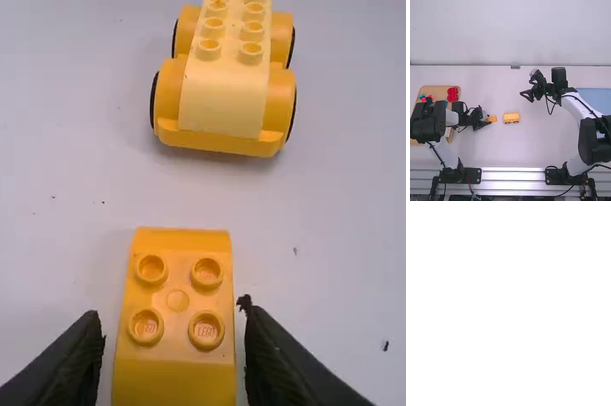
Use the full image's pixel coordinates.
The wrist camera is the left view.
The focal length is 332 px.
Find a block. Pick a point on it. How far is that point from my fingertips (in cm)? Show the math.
Where the fingertips would meet: pixel (173, 326), depth ~ 9.5 cm
Block: pixel (178, 301), depth ~ 8.7 cm
Ahead = object depth - fingertip depth = 8.7 - 9.5 = -0.8 cm
Right of the fingertips ~ 0.1 cm
Down from the fingertips ~ -0.9 cm
Distance = sqrt(ahead**2 + right**2 + down**2) = sqrt((-0.8)**2 + 0.1**2 + (-0.9)**2) = 1.2 cm
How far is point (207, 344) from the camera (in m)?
0.078
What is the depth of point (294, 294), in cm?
11.5
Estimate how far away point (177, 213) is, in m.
0.135
